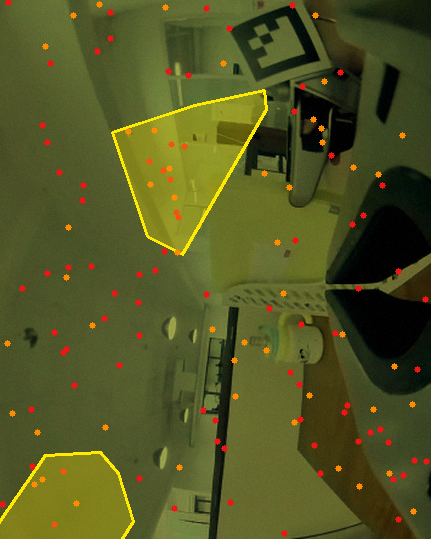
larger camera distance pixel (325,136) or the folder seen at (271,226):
folder seen at (271,226)
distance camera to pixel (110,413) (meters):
2.87
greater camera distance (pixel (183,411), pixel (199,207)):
pixel (183,411)
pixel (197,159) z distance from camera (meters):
3.48
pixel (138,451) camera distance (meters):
3.20
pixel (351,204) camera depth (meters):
0.07
